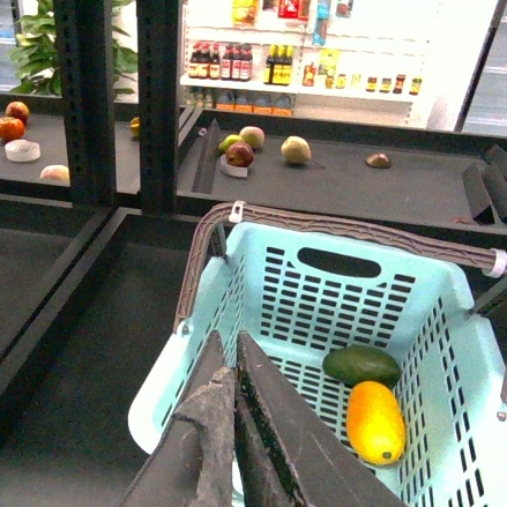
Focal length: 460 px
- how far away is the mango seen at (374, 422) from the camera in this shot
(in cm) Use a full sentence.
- From the lens, the mango seen at (374, 422) is about 51.7 cm away.
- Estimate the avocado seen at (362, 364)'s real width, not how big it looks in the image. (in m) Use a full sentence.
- The width of the avocado seen at (362, 364) is 0.047 m.
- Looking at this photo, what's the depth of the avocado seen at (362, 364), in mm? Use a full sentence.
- From where the picture was taken, the avocado seen at (362, 364) is about 603 mm away.
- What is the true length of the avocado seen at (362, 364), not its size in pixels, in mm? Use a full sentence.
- The estimated length of the avocado seen at (362, 364) is 98 mm.
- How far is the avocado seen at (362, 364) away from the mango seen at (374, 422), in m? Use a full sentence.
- The 3D distance between the avocado seen at (362, 364) and the mango seen at (374, 422) comes to 0.098 m.
